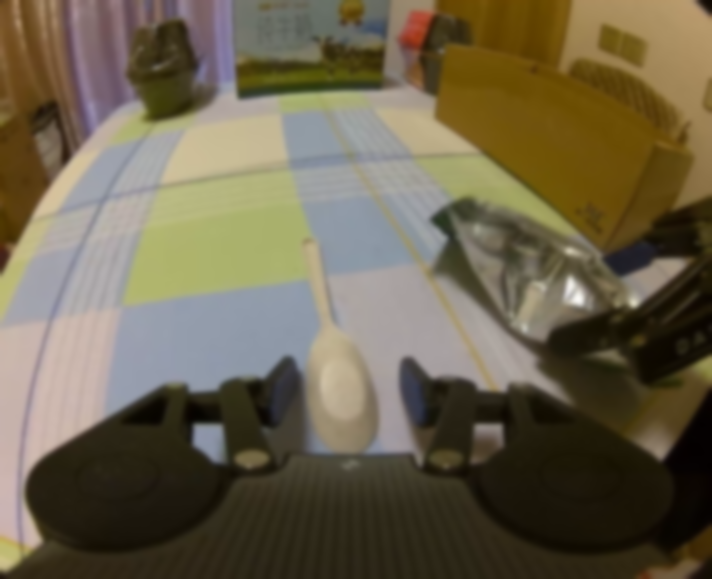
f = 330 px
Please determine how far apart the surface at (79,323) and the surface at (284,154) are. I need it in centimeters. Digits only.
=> 27.4
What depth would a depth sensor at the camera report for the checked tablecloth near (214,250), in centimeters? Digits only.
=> 24.1
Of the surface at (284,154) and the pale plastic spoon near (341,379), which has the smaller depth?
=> pale plastic spoon near (341,379)
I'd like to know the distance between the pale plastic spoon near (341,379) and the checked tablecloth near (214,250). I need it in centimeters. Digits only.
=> 15.0
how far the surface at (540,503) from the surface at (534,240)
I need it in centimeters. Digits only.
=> 15.3
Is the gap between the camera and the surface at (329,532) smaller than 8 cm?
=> Yes
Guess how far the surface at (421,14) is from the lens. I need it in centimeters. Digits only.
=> 48.7
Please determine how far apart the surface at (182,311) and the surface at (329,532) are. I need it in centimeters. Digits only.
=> 19.1
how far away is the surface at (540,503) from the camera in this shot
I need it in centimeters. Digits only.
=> 4.4
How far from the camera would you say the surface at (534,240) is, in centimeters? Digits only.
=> 16.5
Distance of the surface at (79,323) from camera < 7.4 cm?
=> No
